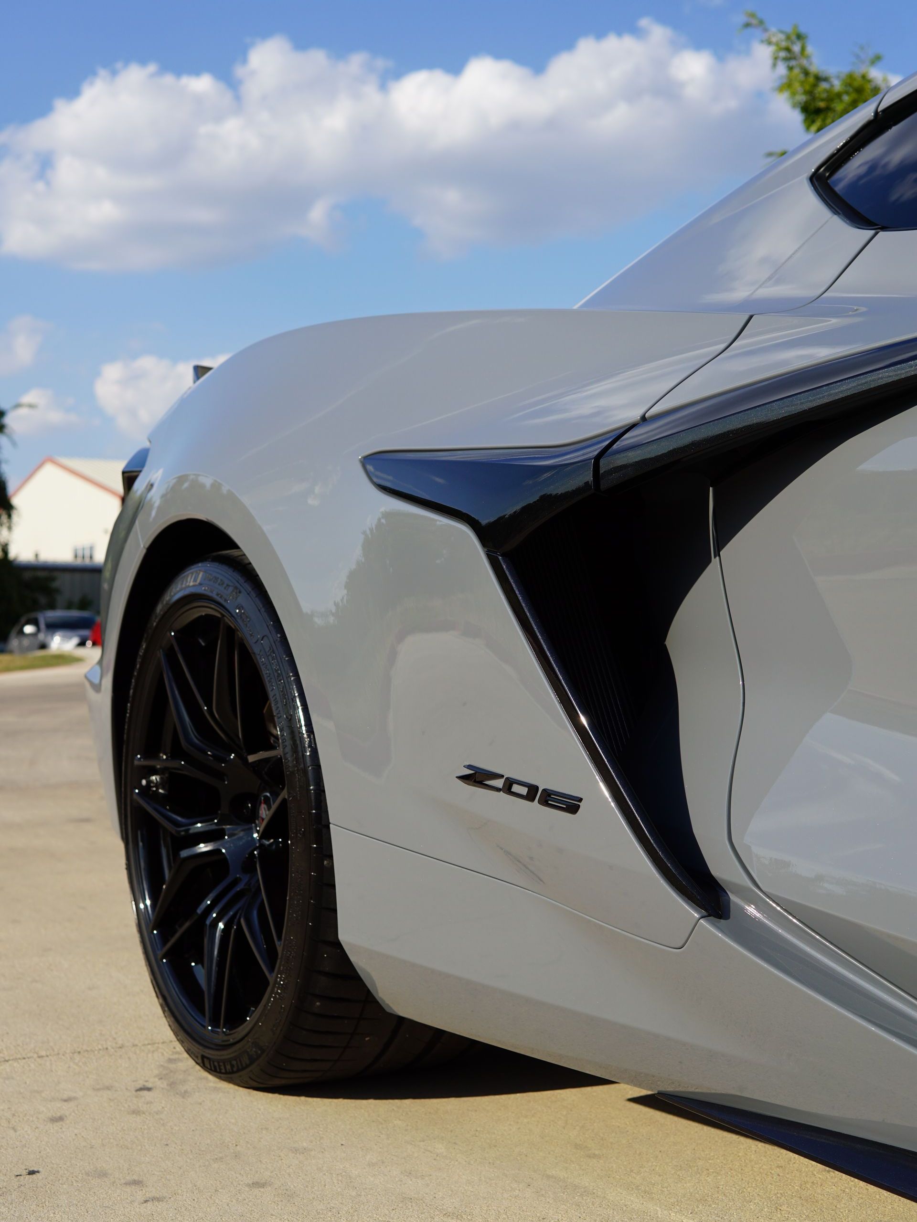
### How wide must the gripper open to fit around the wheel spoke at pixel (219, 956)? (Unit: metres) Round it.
Somewhere near 0.03 m.

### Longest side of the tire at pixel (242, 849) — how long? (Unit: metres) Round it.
Estimated 0.69 m.

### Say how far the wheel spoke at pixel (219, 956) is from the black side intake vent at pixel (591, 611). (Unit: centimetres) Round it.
About 78 cm apart.

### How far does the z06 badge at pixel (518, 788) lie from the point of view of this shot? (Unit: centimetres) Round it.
That's 205 cm.

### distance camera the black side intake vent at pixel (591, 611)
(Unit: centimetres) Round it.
The black side intake vent at pixel (591, 611) sits about 210 cm away.

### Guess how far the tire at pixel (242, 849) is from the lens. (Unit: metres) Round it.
Depth: 2.55 m.

